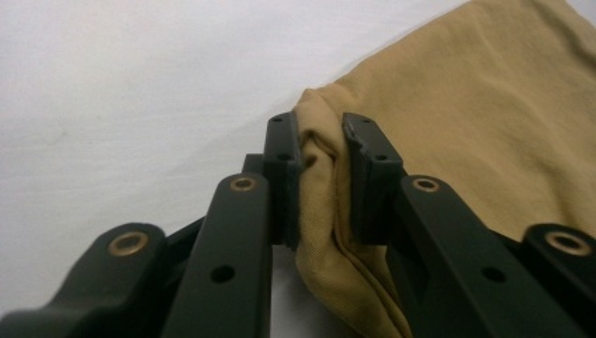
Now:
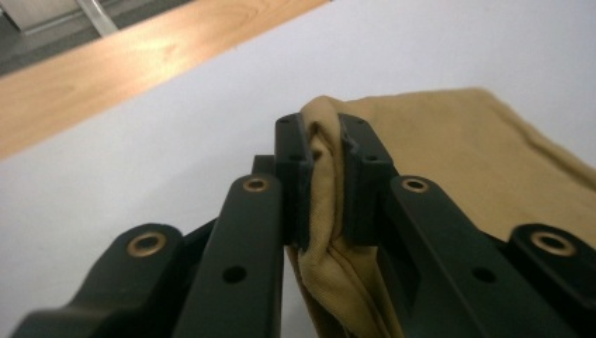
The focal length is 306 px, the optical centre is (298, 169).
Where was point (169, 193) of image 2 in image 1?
[153, 81]
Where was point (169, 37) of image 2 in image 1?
out of view
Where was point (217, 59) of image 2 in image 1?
out of view
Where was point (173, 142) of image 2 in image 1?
[160, 18]
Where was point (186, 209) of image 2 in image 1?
[179, 103]
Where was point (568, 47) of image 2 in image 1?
out of view
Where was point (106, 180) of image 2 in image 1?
[53, 54]
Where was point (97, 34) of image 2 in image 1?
out of view
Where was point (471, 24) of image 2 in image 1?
out of view
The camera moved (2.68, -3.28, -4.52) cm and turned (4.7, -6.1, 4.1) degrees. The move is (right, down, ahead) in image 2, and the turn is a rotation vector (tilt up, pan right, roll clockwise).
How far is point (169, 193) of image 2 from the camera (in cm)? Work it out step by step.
In image 1: (153, 81)
Lens distortion: small
Corrected for the turn = (153, 81) rotated by (-4.7, 6.1, -4.1) degrees = (189, 120)
Disparity in y = 120 - 193 = -73 px
Pixels from centre = 120 - 169 = -49 px
Depth = (focal length * move down - pixels from centre * move ahead) / disparity = (306 * (-3.28) - (-49) * (-4.52)) / (-73) = (-1003.68 - 221.48) / (-73) = -1225.16 / (-73) = 16.8 cm
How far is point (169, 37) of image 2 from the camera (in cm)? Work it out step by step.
In image 1: out of view, so can't triangulate
Estimated depth: about 26.2 cm
